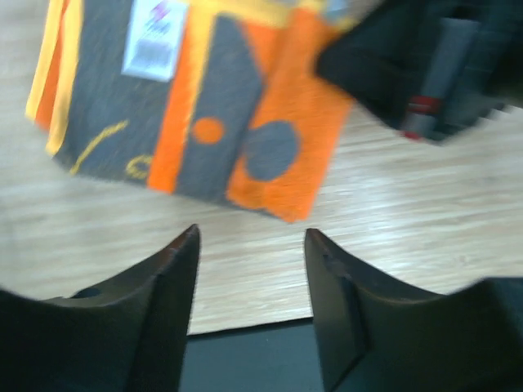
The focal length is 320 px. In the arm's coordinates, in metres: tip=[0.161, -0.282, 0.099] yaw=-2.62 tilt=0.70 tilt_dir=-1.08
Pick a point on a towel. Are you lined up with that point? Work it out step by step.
Towel: at (240, 131)
Spot straight below the gripper: (254, 209)
Error right in the picture: about -0.008 m
Error up in the picture: about 0.051 m
Picture right, in the arm's axes = (cos(yaw), sin(yaw)) = (cos(-2.62), sin(-2.62)) = (-0.867, -0.498)
Picture up, in the arm's axes = (-sin(yaw), cos(yaw)) = (0.498, -0.867)
Move = error right * picture right + error up * picture up = -0.008 * (-0.867, -0.498) + 0.051 * (0.498, -0.867) = (0.032, -0.040) m
New position = tip + move = (0.161, -0.282) + (0.032, -0.040) = (0.193, -0.322) m
Distance to move = sqrt(0.032^2 + (-0.040)^2) = 0.051 m
Lined up (within 0.02 m)? 0.051 >= 0.02, so no
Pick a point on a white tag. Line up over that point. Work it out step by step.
White tag: at (157, 24)
Spot straight below the gripper: (254, 209)
Error right in the picture: about -0.059 m
Error up in the picture: about 0.115 m
Picture right, in the arm's axes = (cos(yaw), sin(yaw)) = (cos(-2.62), sin(-2.62)) = (-0.867, -0.498)
Picture up, in the arm's axes = (-sin(yaw), cos(yaw)) = (0.498, -0.867)
Move = error right * picture right + error up * picture up = -0.059 * (-0.867, -0.498) + 0.115 * (0.498, -0.867) = (0.108, -0.070) m
New position = tip + move = (0.161, -0.282) + (0.108, -0.070) = (0.269, -0.352) m
Distance to move = sqrt(0.108^2 + (-0.070)^2) = 0.129 m
Already lined up (within 0.02 m)? 0.129 >= 0.02, so no
